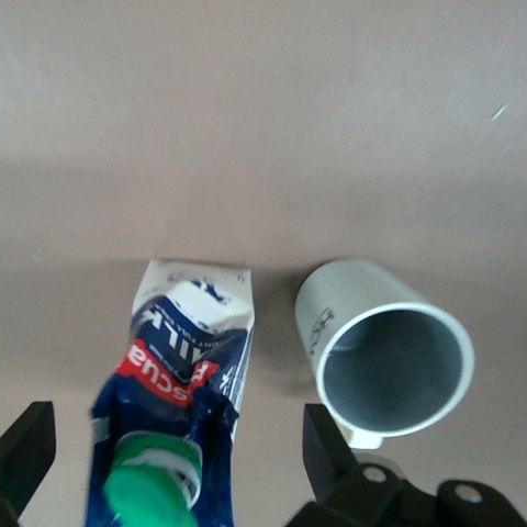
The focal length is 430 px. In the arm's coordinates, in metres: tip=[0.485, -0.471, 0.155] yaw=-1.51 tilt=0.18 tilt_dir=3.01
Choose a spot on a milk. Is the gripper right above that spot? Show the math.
Milk: pixel (175, 396)
Where the gripper would land: (178, 429)
Offset right in the picture ~ -0.001 m
Offset up in the picture ~ 0.009 m
Picture right, in the arm's axes = (cos(yaw), sin(yaw)) = (cos(-1.51), sin(-1.51)) = (0.061, -0.998)
Picture up, in the arm's axes = (-sin(yaw), cos(yaw)) = (0.998, 0.061)
Move = offset right * picture right + offset up * picture up = -0.001 * (0.061, -0.998) + 0.009 * (0.998, 0.061) = (0.009, 0.002) m
Target = tip + move = (0.485, -0.471) + (0.009, 0.002) = (0.494, -0.469) m
Length of the move = sqrt(0.009**2 + 0.002**2) = 0.009 m
Lined up (within 0.02 m)? 0.009 < 0.02, so yes
